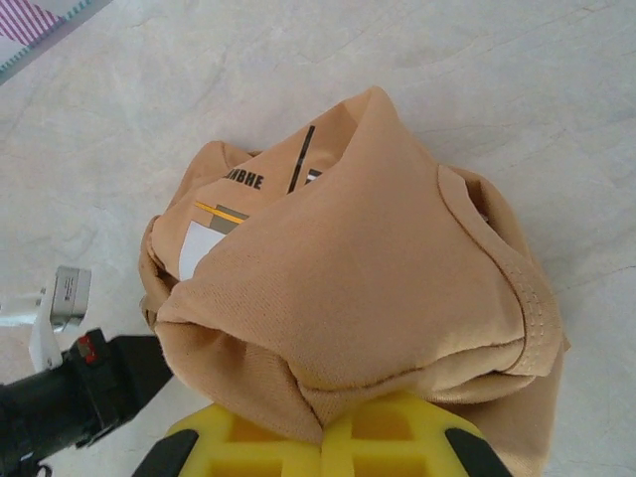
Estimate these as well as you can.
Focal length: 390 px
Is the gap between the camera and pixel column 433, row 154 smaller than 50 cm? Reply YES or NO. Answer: YES
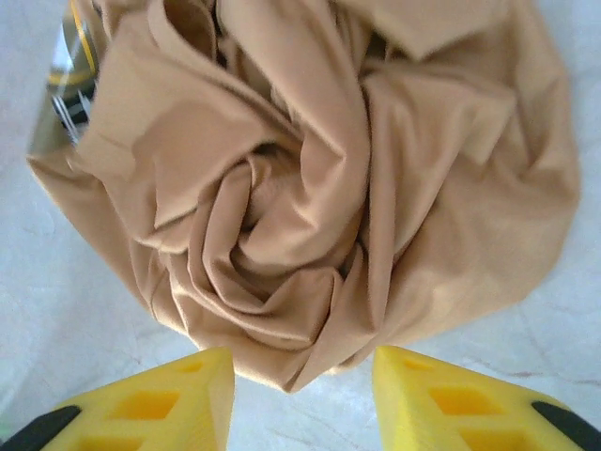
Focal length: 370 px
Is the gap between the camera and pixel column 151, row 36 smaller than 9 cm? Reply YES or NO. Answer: NO
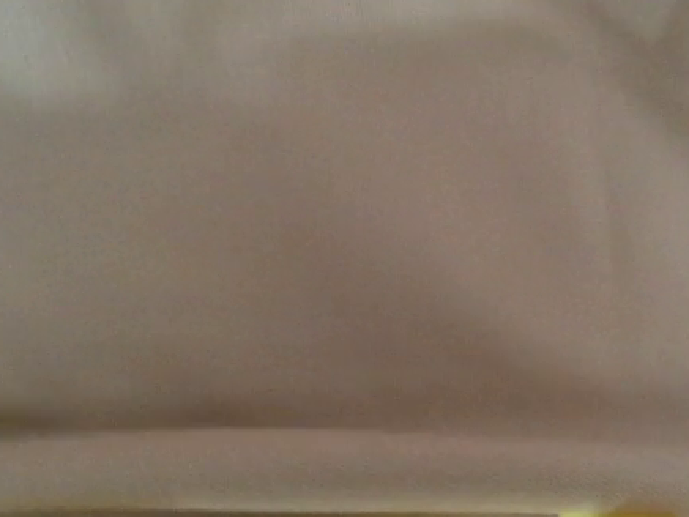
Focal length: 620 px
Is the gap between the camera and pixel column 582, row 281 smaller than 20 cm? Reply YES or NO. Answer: YES
